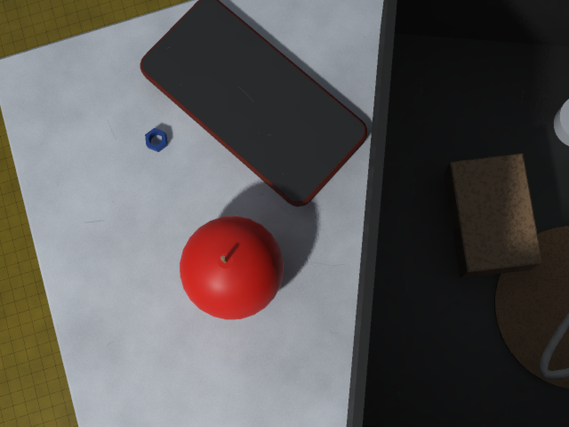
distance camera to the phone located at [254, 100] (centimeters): 52.1
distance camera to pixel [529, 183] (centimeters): 50.3
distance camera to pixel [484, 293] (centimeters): 49.1
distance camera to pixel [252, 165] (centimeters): 51.2
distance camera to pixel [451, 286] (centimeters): 49.3
